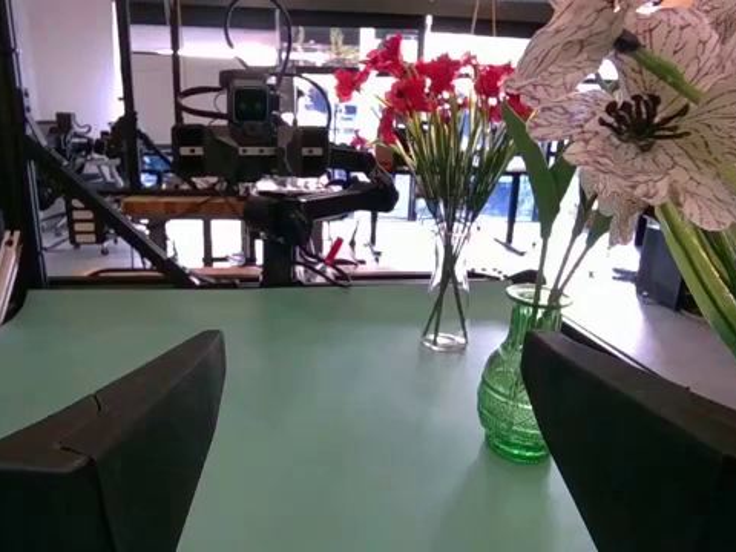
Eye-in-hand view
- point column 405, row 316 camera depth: 69 centimeters.
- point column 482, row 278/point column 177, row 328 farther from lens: Point column 482, row 278.
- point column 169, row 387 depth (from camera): 7 centimeters.
